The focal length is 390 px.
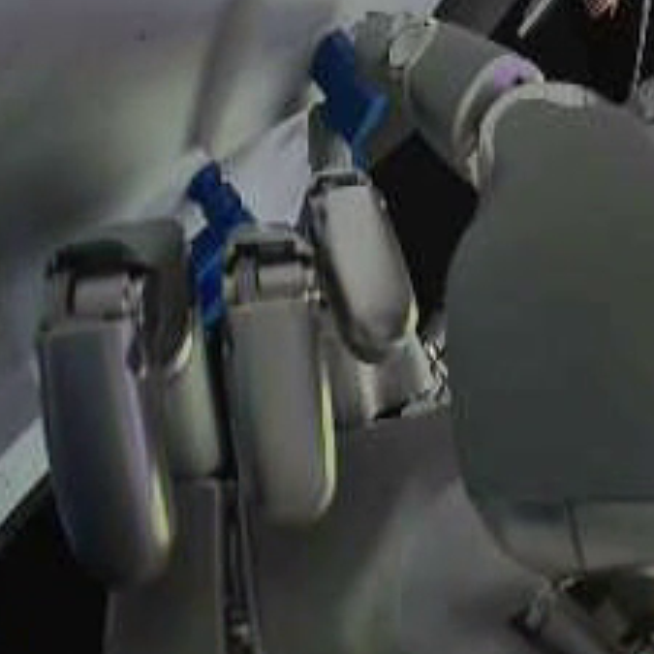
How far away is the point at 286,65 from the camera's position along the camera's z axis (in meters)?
0.10

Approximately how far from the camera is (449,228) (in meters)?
1.10

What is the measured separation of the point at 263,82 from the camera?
0.334 ft

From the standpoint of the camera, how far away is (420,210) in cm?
105.5

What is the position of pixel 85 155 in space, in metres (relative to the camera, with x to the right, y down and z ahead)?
(-0.053, -0.025, 0.075)

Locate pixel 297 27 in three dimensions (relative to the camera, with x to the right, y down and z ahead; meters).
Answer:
(-0.011, -0.063, 0.095)

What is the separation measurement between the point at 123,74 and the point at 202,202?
0.208ft

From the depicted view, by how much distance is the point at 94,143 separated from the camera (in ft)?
0.24

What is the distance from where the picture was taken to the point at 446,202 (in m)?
1.14

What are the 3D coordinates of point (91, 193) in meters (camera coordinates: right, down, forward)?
(-0.057, -0.021, 0.086)

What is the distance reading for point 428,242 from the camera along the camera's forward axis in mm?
1033

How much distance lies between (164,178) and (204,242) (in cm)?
5.3

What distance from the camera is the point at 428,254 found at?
3.339 feet

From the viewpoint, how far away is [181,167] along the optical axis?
113 mm
